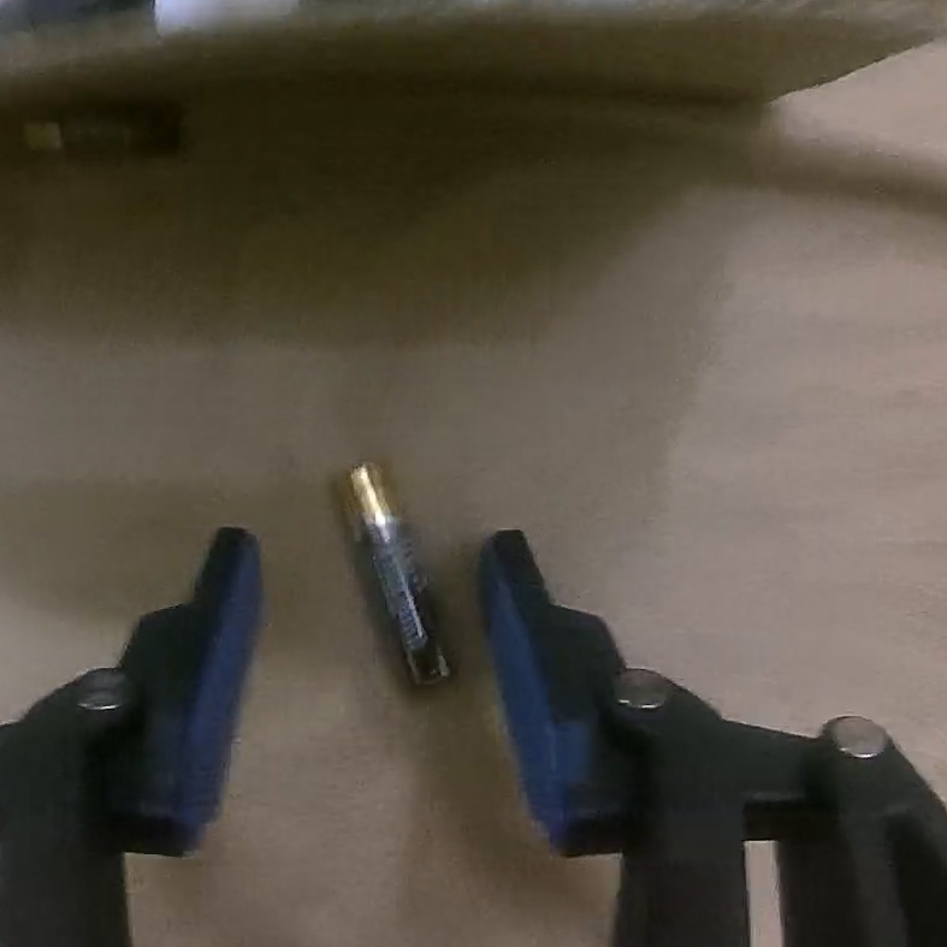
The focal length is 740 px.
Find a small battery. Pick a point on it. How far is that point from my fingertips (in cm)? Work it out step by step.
Where the fingertips would meet: at (377, 569), depth ~ 12.9 cm
Small battery: at (378, 532), depth ~ 13.4 cm
Ahead = object depth - fingertip depth = 13.4 - 12.9 = 0.5 cm
Right of the fingertips ~ 0.0 cm
Down from the fingertips ~ -0.6 cm
Total distance = sqrt(ahead**2 + right**2 + down**2) = sqrt(0.5**2 + 0.0**2 + (-0.6)**2) = 0.8 cm
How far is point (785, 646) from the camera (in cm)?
11.3
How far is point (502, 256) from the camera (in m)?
0.137
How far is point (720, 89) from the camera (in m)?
0.117
